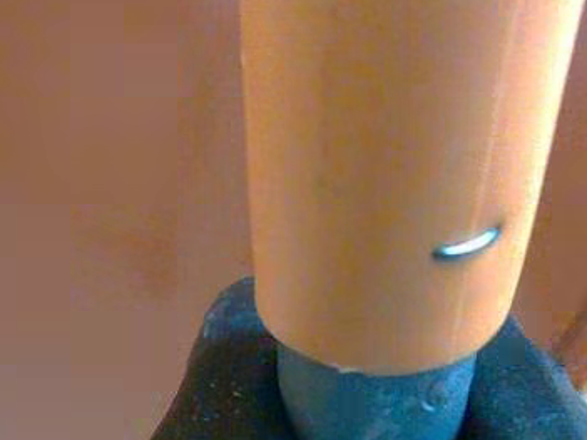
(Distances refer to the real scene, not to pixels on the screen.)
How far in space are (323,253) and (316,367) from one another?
0.45 inches

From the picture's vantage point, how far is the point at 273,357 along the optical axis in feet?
0.23

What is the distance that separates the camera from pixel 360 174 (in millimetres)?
61

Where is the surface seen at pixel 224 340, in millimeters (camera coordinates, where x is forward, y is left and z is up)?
(72, 7, -13)

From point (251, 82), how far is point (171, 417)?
0.03m

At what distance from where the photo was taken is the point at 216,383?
67 millimetres

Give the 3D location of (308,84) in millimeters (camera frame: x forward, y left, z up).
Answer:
(62, -1, 12)

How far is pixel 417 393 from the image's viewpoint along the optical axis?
0.06 m

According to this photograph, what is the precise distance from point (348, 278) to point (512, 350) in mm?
24

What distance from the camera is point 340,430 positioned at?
64 millimetres

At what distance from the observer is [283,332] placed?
6.2cm

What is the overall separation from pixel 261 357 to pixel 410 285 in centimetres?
2.1

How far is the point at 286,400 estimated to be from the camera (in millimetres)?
68

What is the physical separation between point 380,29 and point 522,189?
1.8 cm

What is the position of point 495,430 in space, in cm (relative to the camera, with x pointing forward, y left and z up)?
(6.3, -1.9, -2.0)

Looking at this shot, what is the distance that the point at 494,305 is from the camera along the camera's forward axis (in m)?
0.06

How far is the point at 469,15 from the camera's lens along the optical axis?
0.06m
